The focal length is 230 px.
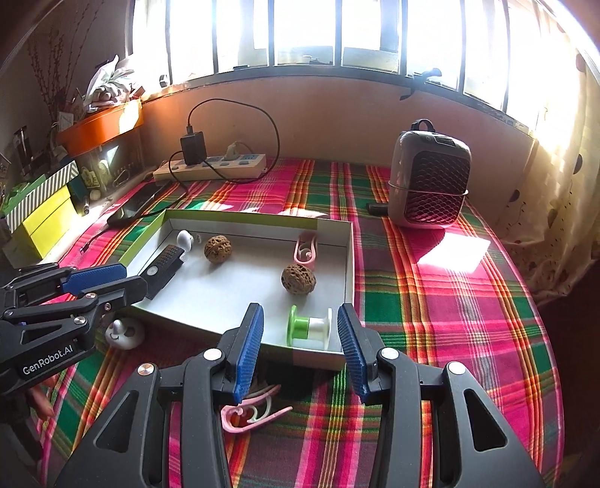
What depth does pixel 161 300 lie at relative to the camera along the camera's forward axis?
0.665ft

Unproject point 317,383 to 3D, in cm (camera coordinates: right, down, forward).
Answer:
(1.4, 9.7, 15.1)

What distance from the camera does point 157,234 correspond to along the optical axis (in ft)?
0.841

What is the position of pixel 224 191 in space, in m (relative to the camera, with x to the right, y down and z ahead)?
(-0.126, -0.104, 0.373)

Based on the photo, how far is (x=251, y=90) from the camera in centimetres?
40.9

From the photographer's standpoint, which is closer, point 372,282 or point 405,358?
point 405,358

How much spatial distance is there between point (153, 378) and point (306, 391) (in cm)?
11.9

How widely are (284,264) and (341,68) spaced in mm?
411

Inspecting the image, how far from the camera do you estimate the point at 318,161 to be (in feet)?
1.572

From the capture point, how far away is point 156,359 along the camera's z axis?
156 millimetres

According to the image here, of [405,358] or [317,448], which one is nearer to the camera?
[405,358]

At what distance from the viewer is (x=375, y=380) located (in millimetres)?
68

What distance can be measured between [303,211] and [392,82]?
13.55 inches

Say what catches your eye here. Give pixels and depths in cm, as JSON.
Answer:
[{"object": "green-and-white spool", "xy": [309, 327], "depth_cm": 16.0}, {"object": "small heater", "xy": [429, 184], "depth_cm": 23.8}]

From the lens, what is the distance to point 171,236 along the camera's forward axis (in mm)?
278

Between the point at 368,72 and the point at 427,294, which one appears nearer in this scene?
the point at 427,294

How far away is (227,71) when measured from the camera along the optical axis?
1.266ft

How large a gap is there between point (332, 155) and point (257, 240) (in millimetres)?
318
